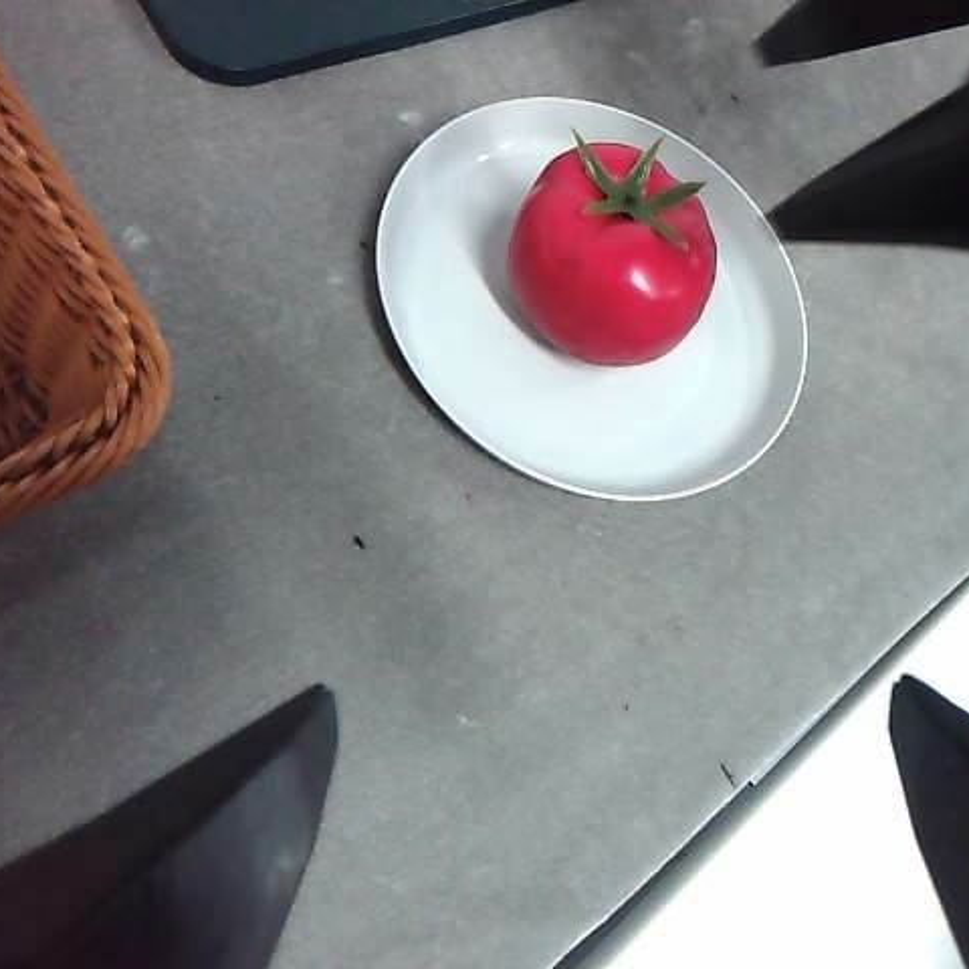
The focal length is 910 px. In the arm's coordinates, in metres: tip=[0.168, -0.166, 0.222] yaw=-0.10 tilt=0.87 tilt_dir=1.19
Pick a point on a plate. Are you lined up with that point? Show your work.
Plate: at (463, 326)
Where the gripper would land if it went straight down: (422, 846)
Gap right in the image ≈ -0.004 m
Gap up in the image ≈ 0.193 m
Image right, in the arm's axes = (cos(yaw), sin(yaw)) = (cos(-0.10), sin(-0.10)) = (0.995, -0.100)
Image up, in the arm's axes = (-sin(yaw), cos(yaw)) = (0.100, 0.995)
Move = gap right × image right + gap up × image up = -0.004 × (0.995, -0.100) + 0.193 × (0.100, 0.995) = (0.015, 0.192) m
New position = tip + move = (0.168, -0.166) + (0.015, 0.192) = (0.183, 0.026) m
Length of the move = √(0.015² + 0.192²) = 0.193 m
Lined up (within 0.02 m)? 0.193 ≥ 0.02, so no
